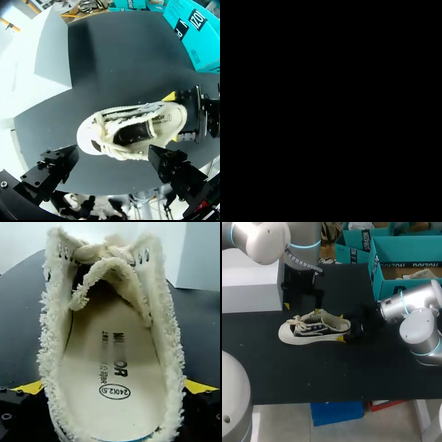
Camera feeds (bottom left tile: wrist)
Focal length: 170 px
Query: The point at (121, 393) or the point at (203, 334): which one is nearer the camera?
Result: the point at (121, 393)
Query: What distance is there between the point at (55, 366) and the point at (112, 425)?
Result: 3.7 cm
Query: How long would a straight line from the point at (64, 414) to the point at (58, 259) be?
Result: 8.2 cm
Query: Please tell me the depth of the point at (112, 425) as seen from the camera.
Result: 7.1 cm
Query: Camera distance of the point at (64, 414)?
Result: 6.2 cm
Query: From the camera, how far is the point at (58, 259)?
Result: 9.3 cm
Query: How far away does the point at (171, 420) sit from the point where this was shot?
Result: 6.7 cm
